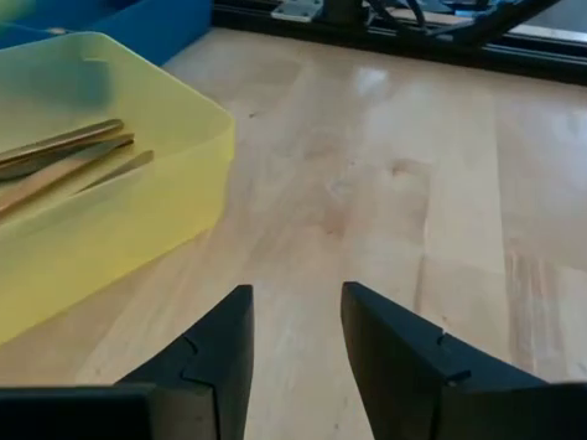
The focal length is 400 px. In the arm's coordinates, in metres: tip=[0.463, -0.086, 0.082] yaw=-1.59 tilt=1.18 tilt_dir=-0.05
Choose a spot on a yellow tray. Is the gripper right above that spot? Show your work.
Yellow tray: at (43, 236)
Going straight down, the gripper lands at: (267, 423)
Gap right in the picture ≈ -0.099 m
Gap up in the picture ≈ 0.054 m
Picture right, in the arm's axes = (cos(yaw), sin(yaw)) = (cos(-1.59), sin(-1.59)) = (-0.019, -1.000)
Picture up, in the arm's axes = (-sin(yaw), cos(yaw)) = (1.000, -0.019)
Move = gap right · picture right + gap up · picture up = -0.099 · (-0.019, -1.000) + 0.054 · (1.000, -0.019) = (0.056, 0.098) m
Goal = tip + move = (0.463, -0.086) + (0.056, 0.098) = (0.519, 0.012) m
Length of the move = √(0.056² + 0.098²) = 0.113 m
Lined up (within 0.02 m)? 0.113 ≥ 0.02, so no
